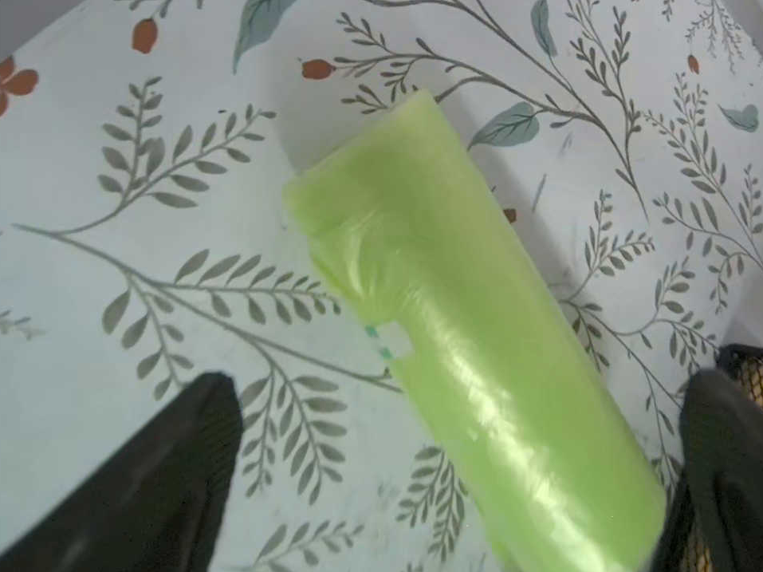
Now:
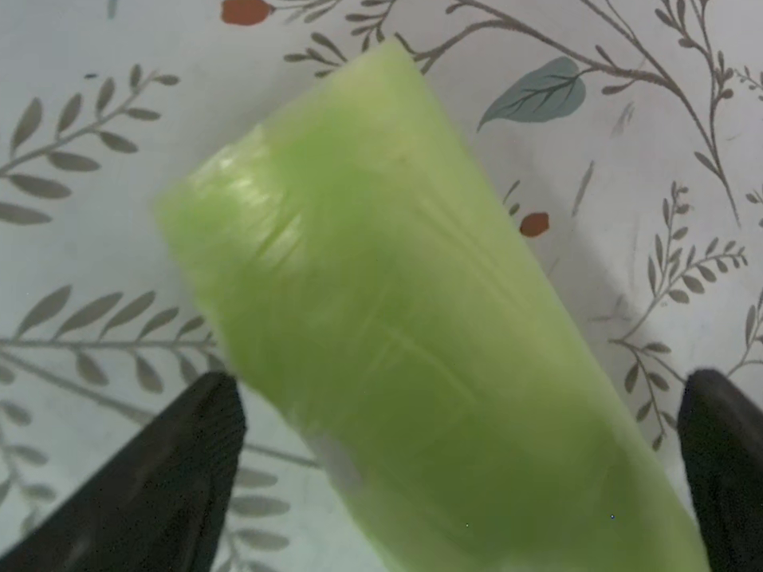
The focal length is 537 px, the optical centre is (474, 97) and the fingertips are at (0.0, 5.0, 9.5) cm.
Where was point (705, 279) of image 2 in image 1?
[625, 259]
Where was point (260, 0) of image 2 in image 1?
[326, 62]
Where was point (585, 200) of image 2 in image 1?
[541, 201]
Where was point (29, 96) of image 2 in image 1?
[184, 124]
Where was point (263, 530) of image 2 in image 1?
[329, 421]
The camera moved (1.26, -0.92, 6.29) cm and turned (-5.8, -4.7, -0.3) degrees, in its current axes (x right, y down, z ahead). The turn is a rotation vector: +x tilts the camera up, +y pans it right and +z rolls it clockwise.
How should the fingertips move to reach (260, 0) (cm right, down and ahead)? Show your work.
Match in image 1: (326, 62)
Lens distortion: small
Corrected for the turn = (326, 62) rotated by (5.8, 4.7, 0.3) degrees = (371, 7)
Disparity in x = 371 - 260 = 111 px
Pixels from centre = 371 - 474 = -103 px
Depth = (focal length * move right - pixels from centre * move ahead) / disparity = (537 * 1.26 - (-103) * 6.29) / 111 = (676.62 - (-647.87)) / 111 = 1324.49 / 111 = 11.9 cm
Right of the camera: about -4.7 cm
Down from the camera: about -2.0 cm
Offset = (right, down, depth) - fingertips = (-4.7, -2.0, 11.9) - (0.0, 5.0, 9.5) = (-4.7, -7.0, 2.4) cm
Between the fingers? no
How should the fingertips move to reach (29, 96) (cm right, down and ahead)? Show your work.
Match in image 1: (184, 124)
Lens distortion: small
Corrected for the turn = (184, 124) rotated by (5.8, 4.7, 0.3) degrees = (239, 68)
Disparity in x = 239 - 29 = 210 px
Pixels from centre = 239 - 474 = -235 px
Depth = (focal length * move right - pixels from centre * move ahead) / disparity = (537 * 1.26 - (-235) * 6.29) / 210 = (676.62 - (-1478.15)) / 210 = 2154.77 / 210 = 10.3 cm
Right of the camera = (x - centre x) * depth / focal length = (29 - 474) * 10.3 / 537 = -8.5 cm
Down from the camera = (y - centre y) * depth / focal length = (96 - 97) * 10.3 / 537 = 0.0 cm
Offset = (right, down, depth) - fingertips = (-8.5, 0.0, 10.3) - (0.0, 5.0, 9.5) = (-8.5, -5.0, 0.8) cm
Between the fingers? no
